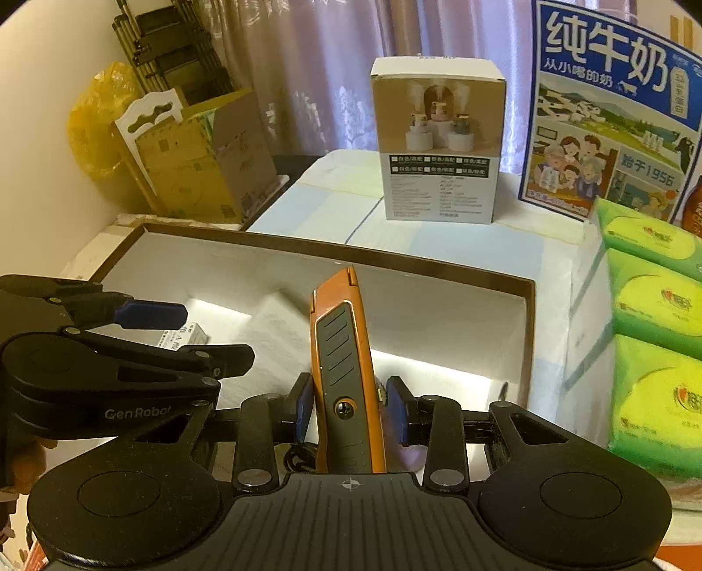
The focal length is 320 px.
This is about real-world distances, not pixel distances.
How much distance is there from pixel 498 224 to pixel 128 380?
0.396m

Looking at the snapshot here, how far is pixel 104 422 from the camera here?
7.9 centimetres

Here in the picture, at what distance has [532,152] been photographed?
33.2 cm

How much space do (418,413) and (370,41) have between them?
1403 millimetres

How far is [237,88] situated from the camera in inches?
55.23

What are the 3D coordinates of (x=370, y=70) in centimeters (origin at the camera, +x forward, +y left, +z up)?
(110.7, -7.9, 95.9)

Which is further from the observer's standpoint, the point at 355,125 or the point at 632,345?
the point at 355,125

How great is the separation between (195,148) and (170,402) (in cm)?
99.1

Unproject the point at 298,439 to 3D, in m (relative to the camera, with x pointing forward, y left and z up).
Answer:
(0.094, 0.016, -0.041)

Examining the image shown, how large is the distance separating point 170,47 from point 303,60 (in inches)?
27.24

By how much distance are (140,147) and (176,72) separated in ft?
1.959

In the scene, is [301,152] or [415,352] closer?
[415,352]

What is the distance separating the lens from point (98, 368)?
3.39 inches

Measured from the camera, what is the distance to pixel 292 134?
1.519 metres

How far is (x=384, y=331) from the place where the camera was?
0.252 meters

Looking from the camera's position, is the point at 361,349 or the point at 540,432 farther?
the point at 361,349

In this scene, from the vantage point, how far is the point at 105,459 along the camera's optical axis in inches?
1.98

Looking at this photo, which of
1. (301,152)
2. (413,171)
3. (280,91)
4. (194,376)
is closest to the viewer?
(194,376)

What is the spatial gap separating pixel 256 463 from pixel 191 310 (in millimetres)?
331

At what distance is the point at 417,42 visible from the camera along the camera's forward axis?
88.8 cm

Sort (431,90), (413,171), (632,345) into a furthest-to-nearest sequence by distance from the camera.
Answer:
(413,171) → (431,90) → (632,345)

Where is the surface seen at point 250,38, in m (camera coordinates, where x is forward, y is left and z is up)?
(1.128, 0.474, 1.249)

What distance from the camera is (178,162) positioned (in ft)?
2.975
